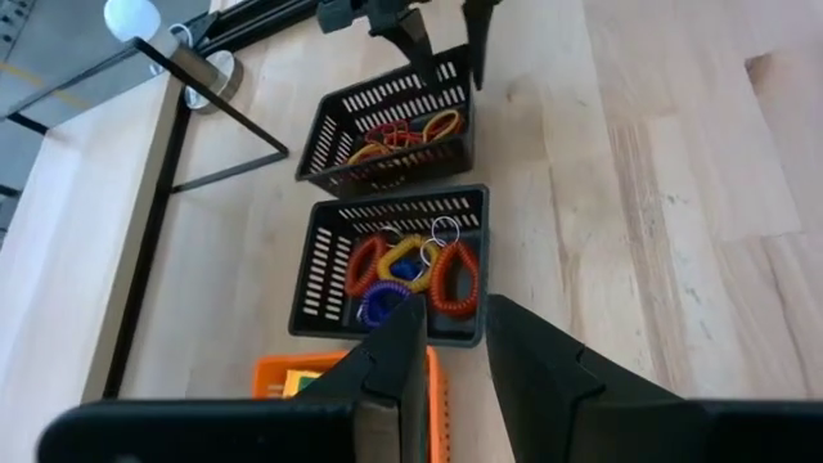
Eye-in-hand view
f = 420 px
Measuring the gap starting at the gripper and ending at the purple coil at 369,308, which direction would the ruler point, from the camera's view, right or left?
Left.
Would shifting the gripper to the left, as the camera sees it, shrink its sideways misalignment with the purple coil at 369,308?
Yes.
